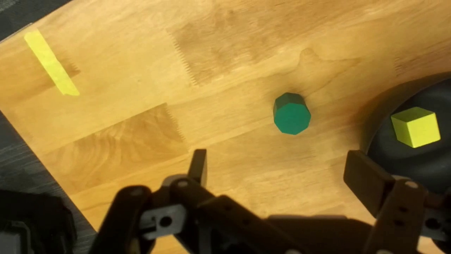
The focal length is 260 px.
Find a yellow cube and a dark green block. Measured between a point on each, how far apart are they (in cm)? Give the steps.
Yellow cube: at (415, 125), depth ≈ 28.4 cm
Dark green block: at (291, 113), depth ≈ 28.6 cm
Gap in the image plane ≈ 13.6 cm
Depth gap = 28.6 - 28.4 = 0.2 cm
Straight-line distance = sqrt(gap in the image plane^2 + depth gap^2) = sqrt(13.6^2 + 0.2^2) = 13.6 cm
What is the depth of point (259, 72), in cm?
31.0
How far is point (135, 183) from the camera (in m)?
0.403
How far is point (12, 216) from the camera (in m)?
1.403
